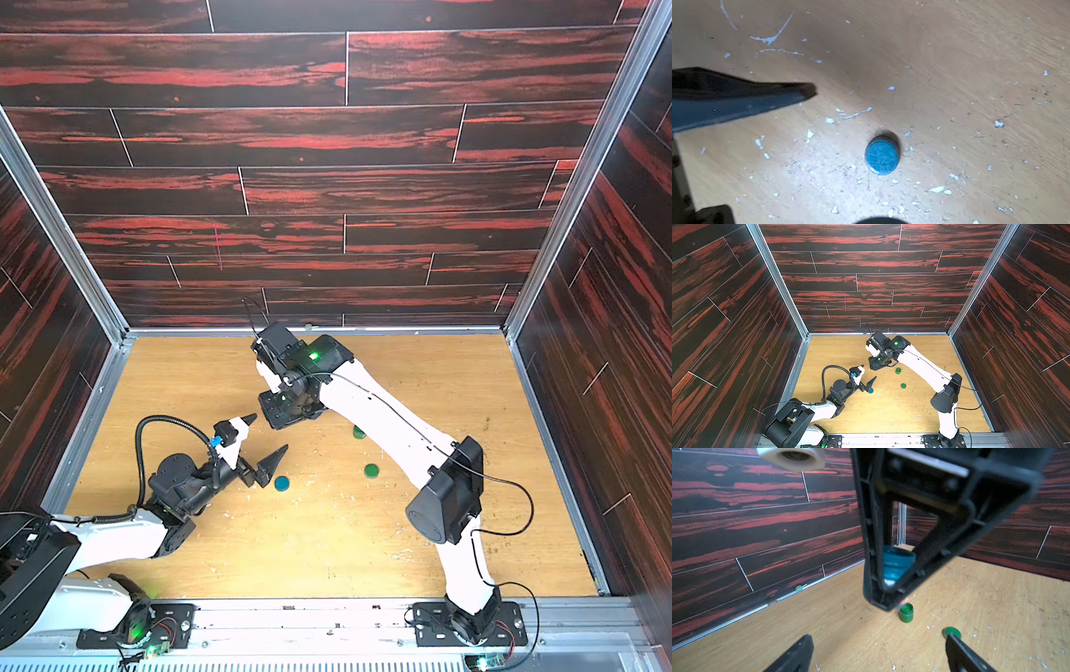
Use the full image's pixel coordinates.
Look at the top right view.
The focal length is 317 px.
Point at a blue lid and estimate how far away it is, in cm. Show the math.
Location: (882, 155)
Opposite edges: (874, 138), (890, 171)
Apparent size = √((890 − 874)² + (171 − 138)²) = 37 px
Actual size ≈ 3.3 cm
Distance from the camera = focal length × actual size / apparent size = 317 × 3.3 / 37 = 28.3 cm
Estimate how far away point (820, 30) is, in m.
0.314
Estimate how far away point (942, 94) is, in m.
0.297
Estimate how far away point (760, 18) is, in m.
0.325
